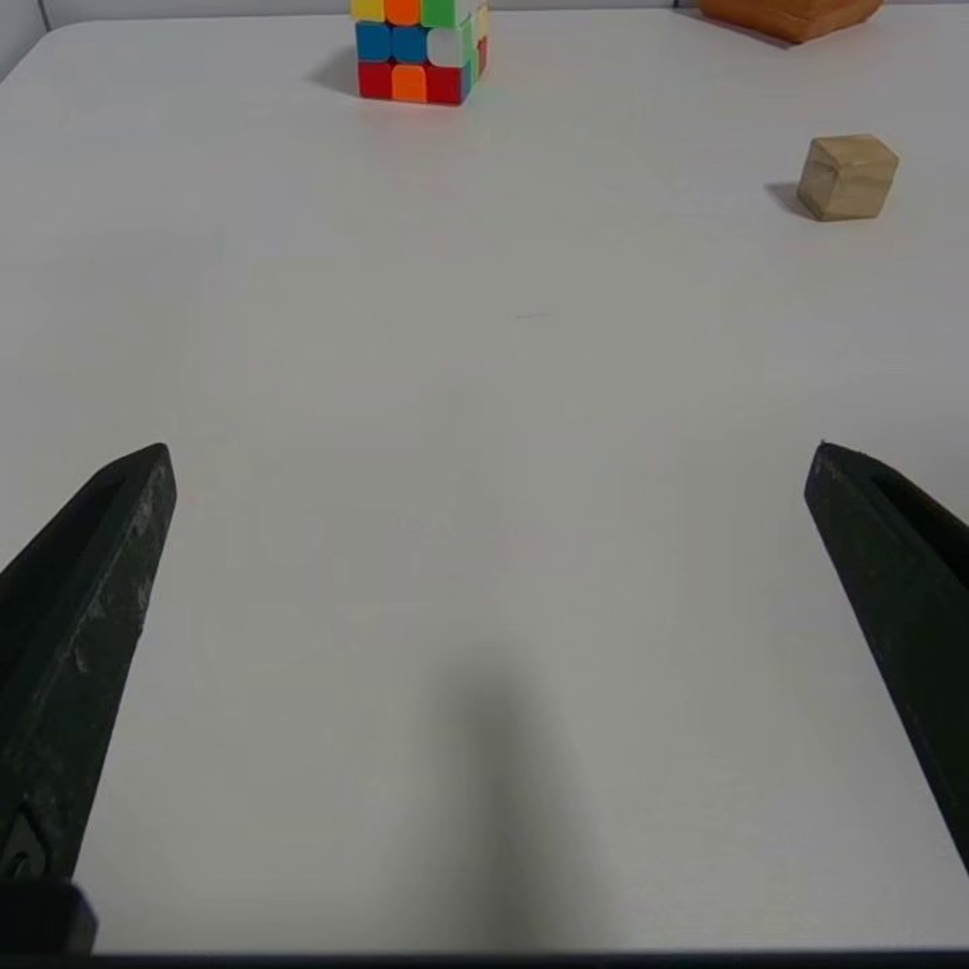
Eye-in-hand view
1. If the multicoloured puzzle cube at pixel (421, 46) slid steadily leftward across the picture while the small wooden cube at pixel (845, 176) stayed put, would their side-to-side gap shrink at first?
no
2. Suppose the small wooden cube at pixel (845, 176) gets nudged to the right in the picture; would it end up more centred?
no
